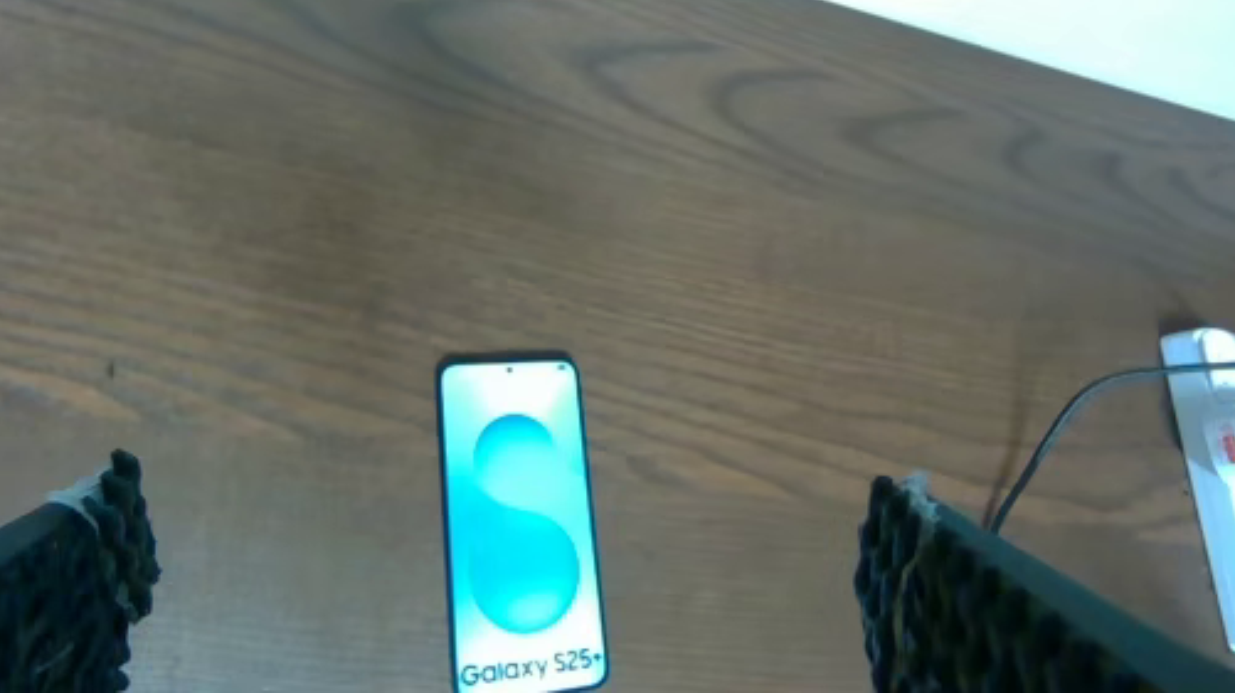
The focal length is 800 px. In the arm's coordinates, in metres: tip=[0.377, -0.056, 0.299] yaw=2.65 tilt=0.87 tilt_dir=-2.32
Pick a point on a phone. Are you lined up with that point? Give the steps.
Phone: pixel (526, 617)
Spot straight below the gripper: (315, 555)
Error right in the picture: about 0.099 m
Error up in the picture: about -0.026 m
Picture right, in the arm's axes = (cos(yaw), sin(yaw)) = (cos(2.65), sin(2.65)) = (-0.882, 0.472)
Picture up, in the arm's axes = (-sin(yaw), cos(yaw)) = (-0.472, -0.882)
Move = error right * picture right + error up * picture up = 0.099 * (-0.882, 0.472) + (-0.026) * (-0.472, -0.882) = (-0.075, 0.070) m
Target = tip + move = (0.377, -0.056) + (-0.075, 0.070) = (0.302, 0.014) m
Distance to move = sqrt((-0.075)^2 + 0.070^2) = 0.103 m
Lined up (within 0.02 m)? 0.103 >= 0.02, so no
